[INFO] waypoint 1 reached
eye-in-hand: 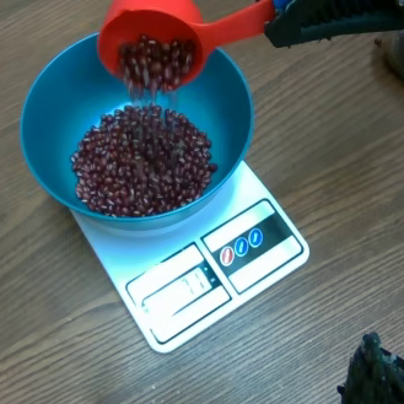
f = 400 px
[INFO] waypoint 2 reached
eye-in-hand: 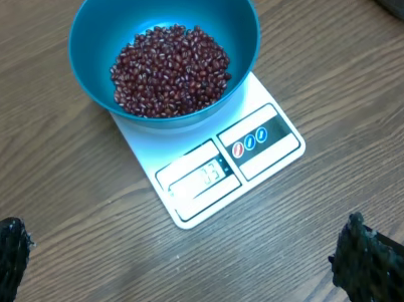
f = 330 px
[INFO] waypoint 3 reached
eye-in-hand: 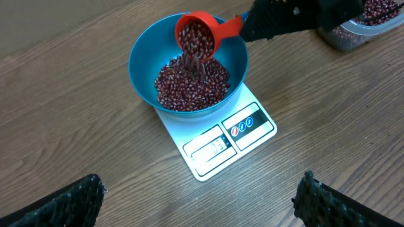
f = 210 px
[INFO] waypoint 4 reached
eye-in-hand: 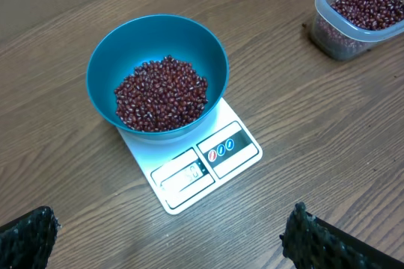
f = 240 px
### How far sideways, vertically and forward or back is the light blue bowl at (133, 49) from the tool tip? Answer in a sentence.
In the end effector's own frame, reaching the light blue bowl at (133, 49) takes a move of 58 mm to the left, 31 mm up and 288 mm forward.

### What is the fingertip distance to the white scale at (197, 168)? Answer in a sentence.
The gap from the gripper tips to the white scale at (197, 168) is around 229 mm.

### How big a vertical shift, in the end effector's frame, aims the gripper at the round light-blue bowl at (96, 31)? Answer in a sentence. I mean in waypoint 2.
In the wrist camera image, the vertical offset of the round light-blue bowl at (96, 31) from the gripper's pointing line is 11 mm up.

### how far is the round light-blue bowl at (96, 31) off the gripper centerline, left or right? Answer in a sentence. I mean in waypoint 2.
Seen from the wrist camera, the round light-blue bowl at (96, 31) is offset from the fingertips by 90 mm to the left.

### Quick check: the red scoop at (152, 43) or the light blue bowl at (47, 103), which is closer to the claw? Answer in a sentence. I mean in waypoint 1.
Of the light blue bowl at (47, 103) and the red scoop at (152, 43), the fingertips are closer to the red scoop.

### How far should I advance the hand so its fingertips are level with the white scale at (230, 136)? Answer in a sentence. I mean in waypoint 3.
In the gripper's forward direction, the gap from the tips to the white scale at (230, 136) measures 206 mm.

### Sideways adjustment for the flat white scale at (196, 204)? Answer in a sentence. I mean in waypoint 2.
The arm's lateral step to align the jaws with the flat white scale at (196, 204) is 9 mm to the right.

